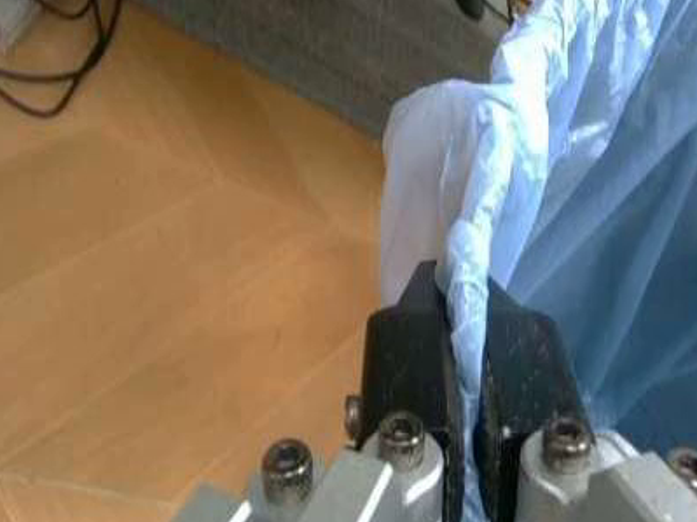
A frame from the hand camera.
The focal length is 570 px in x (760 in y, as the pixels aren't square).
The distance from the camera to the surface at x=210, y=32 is 99.9 centimetres.
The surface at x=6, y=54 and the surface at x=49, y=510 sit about 48.7 centimetres from each other.
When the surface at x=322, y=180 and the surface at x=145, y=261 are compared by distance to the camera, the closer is the surface at x=145, y=261.
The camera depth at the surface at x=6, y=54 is 84.4 centimetres.
